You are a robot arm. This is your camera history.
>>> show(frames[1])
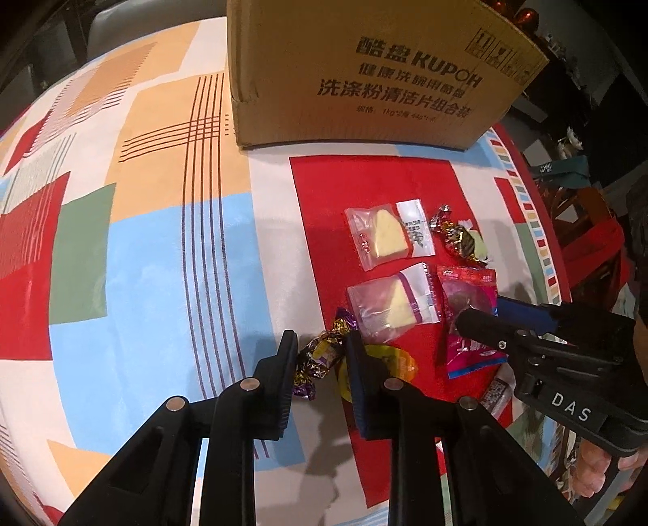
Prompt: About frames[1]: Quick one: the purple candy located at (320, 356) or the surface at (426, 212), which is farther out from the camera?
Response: The surface at (426, 212)

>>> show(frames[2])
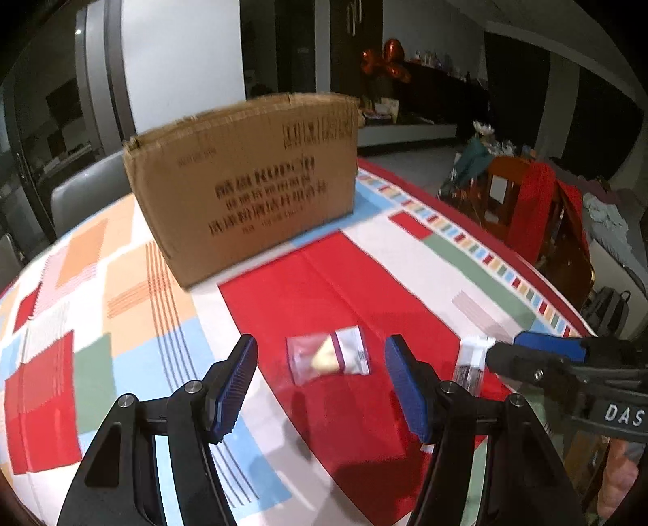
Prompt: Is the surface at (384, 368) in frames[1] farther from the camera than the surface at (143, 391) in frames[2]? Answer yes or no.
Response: No

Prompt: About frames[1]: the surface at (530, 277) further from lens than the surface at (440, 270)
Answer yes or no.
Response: Yes

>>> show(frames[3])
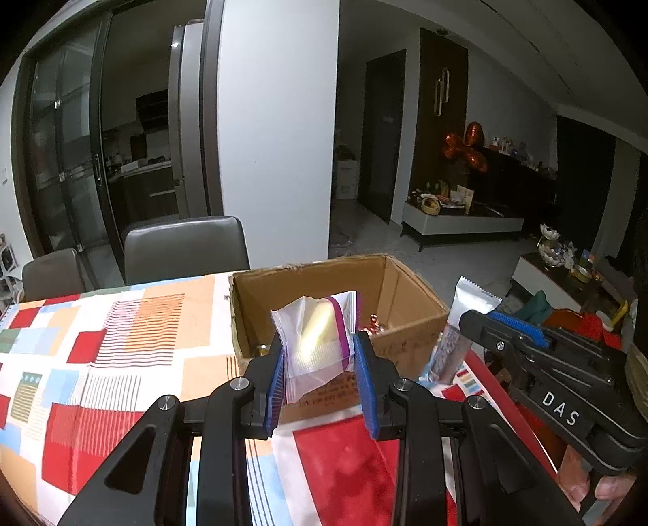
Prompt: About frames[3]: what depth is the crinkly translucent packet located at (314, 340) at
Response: Approximately 10.4 cm

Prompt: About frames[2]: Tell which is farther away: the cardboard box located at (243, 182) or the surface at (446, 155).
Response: The surface at (446, 155)

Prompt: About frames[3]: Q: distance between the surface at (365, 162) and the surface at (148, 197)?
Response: Approximately 300.1 cm

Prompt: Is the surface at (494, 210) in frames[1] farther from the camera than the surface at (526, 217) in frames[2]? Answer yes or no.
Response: No

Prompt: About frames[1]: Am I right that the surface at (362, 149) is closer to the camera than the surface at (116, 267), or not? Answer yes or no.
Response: No

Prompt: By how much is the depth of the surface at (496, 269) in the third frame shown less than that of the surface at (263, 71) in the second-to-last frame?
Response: 47.8 cm

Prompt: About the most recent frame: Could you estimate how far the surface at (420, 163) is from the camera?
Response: Approximately 219.0 cm

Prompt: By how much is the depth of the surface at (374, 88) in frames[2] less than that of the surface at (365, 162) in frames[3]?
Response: 108.3 cm

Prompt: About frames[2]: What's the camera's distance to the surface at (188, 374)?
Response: Approximately 17.9 cm

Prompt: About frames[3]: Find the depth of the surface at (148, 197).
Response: Approximately 258.2 cm

